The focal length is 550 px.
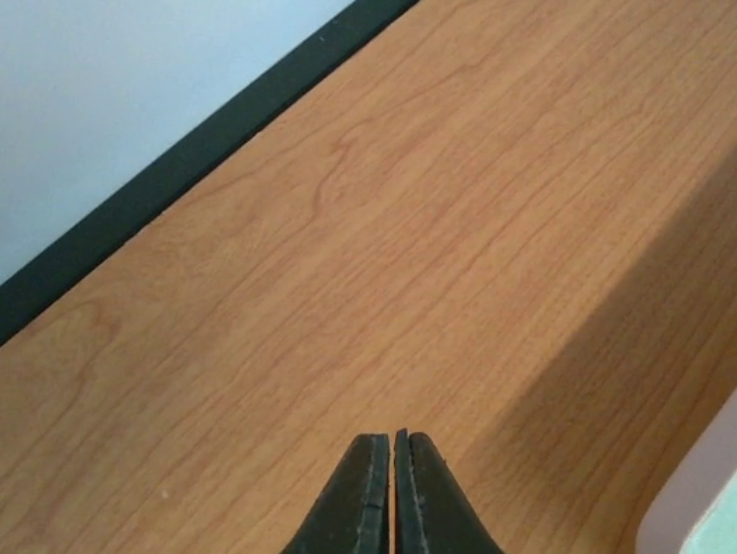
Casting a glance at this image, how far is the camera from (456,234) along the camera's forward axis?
0.19 meters

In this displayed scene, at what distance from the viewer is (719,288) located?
17.7cm

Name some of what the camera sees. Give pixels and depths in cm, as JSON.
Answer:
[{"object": "black frame rail", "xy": [206, 140], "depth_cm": 22.3}]

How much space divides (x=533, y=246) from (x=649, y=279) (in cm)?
4.0

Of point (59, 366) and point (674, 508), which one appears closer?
point (674, 508)

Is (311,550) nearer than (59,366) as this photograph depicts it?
Yes

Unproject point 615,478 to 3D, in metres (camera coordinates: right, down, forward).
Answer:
(0.074, 0.060, 0.162)

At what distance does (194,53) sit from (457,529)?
19.7cm

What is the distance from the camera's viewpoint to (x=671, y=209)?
0.19m

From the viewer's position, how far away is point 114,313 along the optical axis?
0.637 feet

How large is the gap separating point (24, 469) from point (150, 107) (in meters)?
0.13

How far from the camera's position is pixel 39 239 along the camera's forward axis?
21.3 centimetres

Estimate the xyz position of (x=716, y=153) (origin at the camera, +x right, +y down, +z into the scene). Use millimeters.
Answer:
(126, -45, 193)

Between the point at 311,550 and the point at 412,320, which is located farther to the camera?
the point at 412,320

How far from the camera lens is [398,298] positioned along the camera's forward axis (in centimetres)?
18.7

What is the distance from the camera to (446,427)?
0.563 feet

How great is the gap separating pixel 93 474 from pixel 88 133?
0.384 feet

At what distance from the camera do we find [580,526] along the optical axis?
0.16m
